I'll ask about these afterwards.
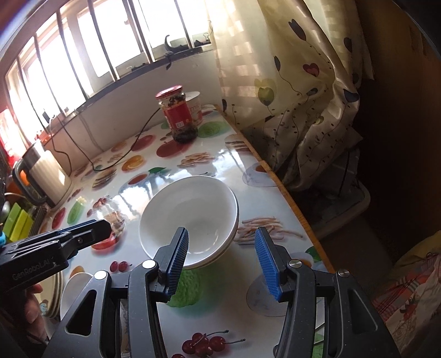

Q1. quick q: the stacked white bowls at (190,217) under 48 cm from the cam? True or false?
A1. True.

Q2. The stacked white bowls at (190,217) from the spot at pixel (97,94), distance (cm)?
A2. 58.5 cm.

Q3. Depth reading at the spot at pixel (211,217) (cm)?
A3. 19.5 cm.

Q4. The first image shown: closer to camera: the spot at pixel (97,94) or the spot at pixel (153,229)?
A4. The spot at pixel (153,229).

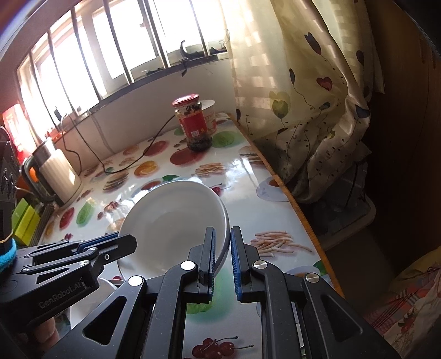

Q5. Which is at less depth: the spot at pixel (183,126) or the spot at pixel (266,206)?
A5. The spot at pixel (266,206).

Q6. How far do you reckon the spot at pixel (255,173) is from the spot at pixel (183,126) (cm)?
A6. 20.0 cm.

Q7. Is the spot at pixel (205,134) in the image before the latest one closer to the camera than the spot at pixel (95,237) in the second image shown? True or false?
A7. False.

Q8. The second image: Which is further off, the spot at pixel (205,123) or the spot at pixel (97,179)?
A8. The spot at pixel (97,179).

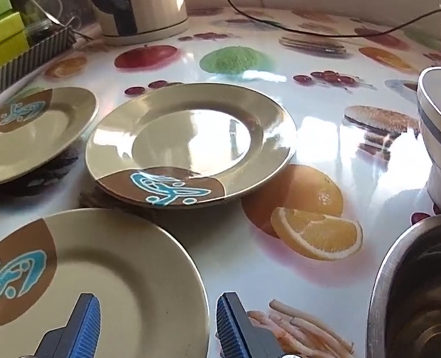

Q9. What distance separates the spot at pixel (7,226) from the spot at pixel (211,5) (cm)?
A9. 58.7 cm.

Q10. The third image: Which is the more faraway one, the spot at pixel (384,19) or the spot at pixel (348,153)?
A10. The spot at pixel (384,19).

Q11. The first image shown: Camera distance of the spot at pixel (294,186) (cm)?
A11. 46.6 cm.

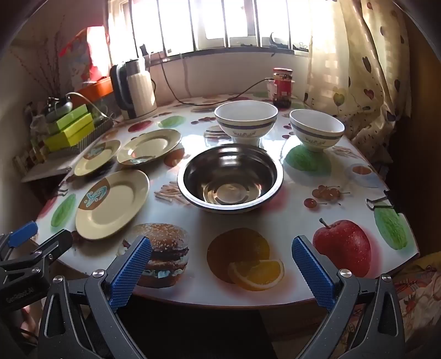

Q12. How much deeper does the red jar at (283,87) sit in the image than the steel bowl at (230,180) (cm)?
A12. 20.5 cm.

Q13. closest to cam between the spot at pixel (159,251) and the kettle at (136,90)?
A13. The spot at pixel (159,251).

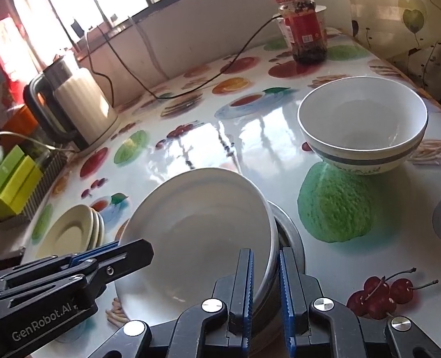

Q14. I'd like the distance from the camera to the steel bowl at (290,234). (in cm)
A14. 14.6 cm.

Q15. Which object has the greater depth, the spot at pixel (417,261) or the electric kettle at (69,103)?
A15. The electric kettle at (69,103).

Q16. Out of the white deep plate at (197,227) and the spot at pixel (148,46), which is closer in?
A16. The white deep plate at (197,227).

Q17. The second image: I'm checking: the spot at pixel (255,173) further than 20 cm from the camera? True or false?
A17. True.

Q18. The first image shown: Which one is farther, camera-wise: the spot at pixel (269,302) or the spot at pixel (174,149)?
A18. The spot at pixel (174,149).

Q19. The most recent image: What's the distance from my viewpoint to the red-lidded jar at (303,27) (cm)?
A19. 35.3 cm.

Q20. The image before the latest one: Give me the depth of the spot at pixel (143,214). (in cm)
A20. 21.4 cm.

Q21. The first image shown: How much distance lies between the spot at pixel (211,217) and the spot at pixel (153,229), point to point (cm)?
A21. 6.9 cm.

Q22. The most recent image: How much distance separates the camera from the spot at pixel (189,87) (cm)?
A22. 54.6 cm.

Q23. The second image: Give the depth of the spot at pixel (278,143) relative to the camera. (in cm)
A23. 45.6 cm.

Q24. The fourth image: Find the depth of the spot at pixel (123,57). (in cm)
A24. 55.3 cm.

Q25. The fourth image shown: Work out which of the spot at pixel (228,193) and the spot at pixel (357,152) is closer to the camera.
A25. The spot at pixel (228,193).

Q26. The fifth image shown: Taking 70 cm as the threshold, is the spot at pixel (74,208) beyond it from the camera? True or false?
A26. False.

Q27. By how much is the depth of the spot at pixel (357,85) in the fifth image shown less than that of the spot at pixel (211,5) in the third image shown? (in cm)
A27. 39.7 cm.

